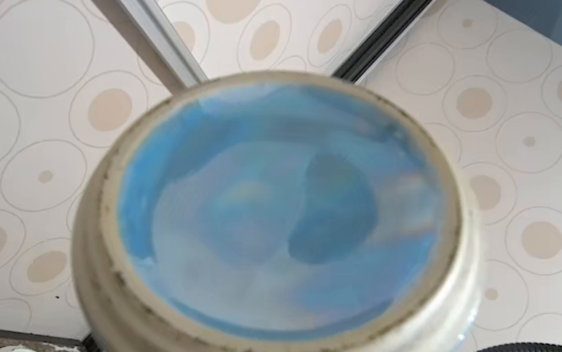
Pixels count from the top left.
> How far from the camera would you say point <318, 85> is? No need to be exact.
0.11 meters
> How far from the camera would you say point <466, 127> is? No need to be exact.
0.82 meters
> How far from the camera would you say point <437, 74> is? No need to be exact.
0.87 meters
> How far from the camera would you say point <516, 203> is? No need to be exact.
0.75 meters
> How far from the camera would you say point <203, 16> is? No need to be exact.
0.61 meters
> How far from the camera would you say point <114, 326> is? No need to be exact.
0.07 meters
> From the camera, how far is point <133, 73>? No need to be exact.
0.59 meters
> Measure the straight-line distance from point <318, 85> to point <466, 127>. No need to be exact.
0.78 meters
